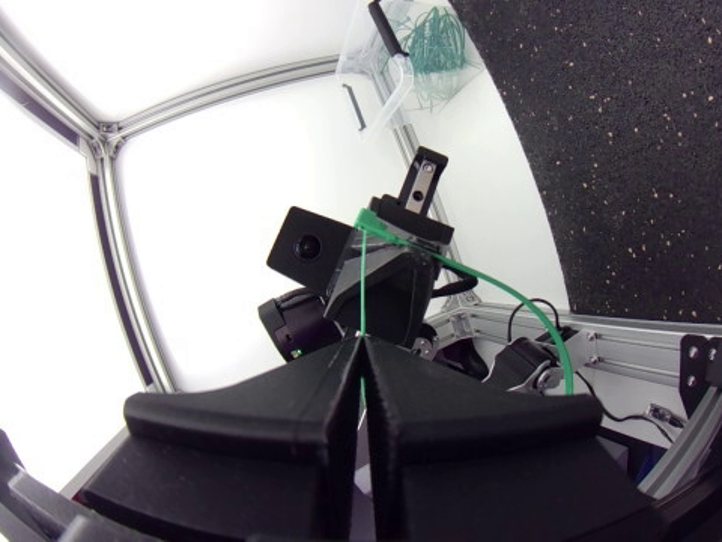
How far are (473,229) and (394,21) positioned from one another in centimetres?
45.8

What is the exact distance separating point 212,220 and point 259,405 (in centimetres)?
76.9

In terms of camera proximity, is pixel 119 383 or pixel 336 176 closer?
pixel 119 383

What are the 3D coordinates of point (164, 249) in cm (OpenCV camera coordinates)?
(-45.8, -4.6, 70.5)

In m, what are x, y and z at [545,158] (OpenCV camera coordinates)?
(0.267, -0.160, 0.425)

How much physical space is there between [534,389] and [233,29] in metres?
0.834

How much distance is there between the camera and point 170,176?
707mm

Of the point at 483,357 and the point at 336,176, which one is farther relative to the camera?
the point at 483,357

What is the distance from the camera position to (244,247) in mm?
747

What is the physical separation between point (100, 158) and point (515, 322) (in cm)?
101.4

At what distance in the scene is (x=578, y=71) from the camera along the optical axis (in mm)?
301

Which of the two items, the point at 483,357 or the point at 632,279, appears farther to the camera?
the point at 483,357

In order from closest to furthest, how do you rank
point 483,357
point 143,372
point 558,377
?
point 558,377 < point 143,372 < point 483,357

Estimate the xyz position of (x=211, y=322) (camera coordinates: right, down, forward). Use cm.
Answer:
(-34.3, 12.2, 72.8)

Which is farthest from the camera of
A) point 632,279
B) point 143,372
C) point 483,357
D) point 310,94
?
point 483,357

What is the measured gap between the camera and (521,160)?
0.493m

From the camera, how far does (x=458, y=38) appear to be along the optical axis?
467 millimetres

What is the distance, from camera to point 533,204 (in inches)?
19.91

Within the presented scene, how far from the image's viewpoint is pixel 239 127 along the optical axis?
744 mm

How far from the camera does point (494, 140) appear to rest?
537 millimetres

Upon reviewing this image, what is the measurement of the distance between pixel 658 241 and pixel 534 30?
0.313 metres

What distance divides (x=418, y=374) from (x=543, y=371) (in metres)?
0.423

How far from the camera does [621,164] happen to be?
303mm
